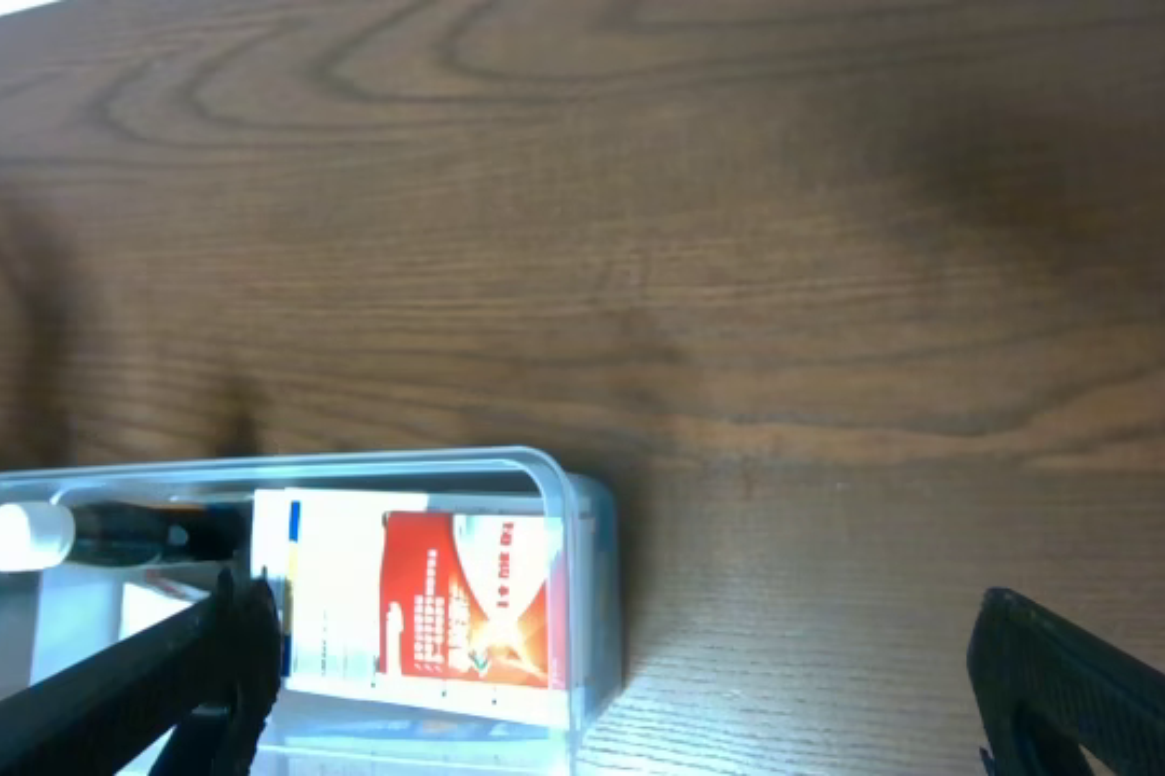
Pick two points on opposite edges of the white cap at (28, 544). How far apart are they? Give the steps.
Physical size ≈ 3.0 cm
Edges: (28, 503), (28, 570)
Size in the image = 570 - 503 = 67 px
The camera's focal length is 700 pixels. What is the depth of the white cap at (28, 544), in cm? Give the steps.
Depth = focal length · physical size / size in the image = 700 · 3.0 / 67 = 31.3 cm
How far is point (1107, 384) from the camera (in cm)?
28.5
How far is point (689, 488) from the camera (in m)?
0.33
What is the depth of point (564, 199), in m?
0.37
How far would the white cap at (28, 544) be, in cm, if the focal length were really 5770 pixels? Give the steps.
Depth = focal length · physical size / size in the image = 5770 · 3.0 / 67 = 258.4 cm
